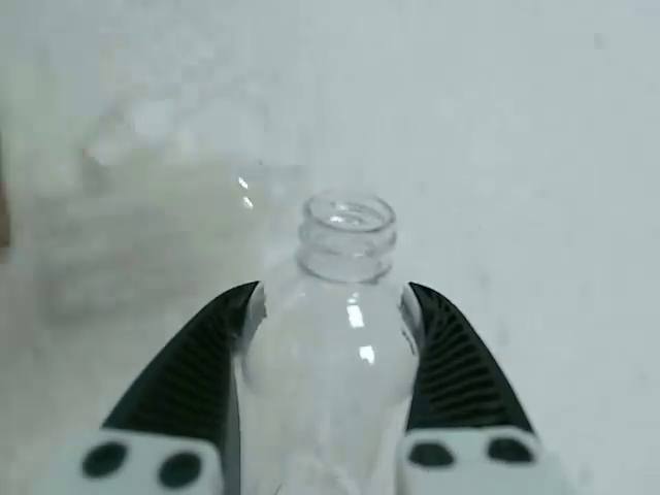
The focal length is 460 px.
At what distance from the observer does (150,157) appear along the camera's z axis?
22.8 cm

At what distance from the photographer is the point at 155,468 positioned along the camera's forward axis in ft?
0.229

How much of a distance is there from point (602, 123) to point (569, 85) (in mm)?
27

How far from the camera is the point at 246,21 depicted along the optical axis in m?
0.237

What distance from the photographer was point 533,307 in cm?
23.1

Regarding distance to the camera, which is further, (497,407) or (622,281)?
(622,281)

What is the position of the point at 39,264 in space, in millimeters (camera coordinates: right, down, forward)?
(-140, 8, 216)

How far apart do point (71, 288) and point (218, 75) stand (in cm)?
12.4

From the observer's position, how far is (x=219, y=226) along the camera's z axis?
22.6 cm

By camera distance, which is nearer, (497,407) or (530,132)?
(497,407)

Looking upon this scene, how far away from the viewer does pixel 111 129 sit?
0.228 m

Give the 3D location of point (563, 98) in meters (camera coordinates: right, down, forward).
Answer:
(0.118, -0.079, 0.248)

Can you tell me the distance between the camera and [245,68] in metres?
0.235

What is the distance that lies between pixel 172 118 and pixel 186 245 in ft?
0.210

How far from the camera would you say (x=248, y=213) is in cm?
22.8

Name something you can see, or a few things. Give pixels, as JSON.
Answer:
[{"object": "clear bottle", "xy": [347, 347]}]

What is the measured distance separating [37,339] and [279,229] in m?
0.120
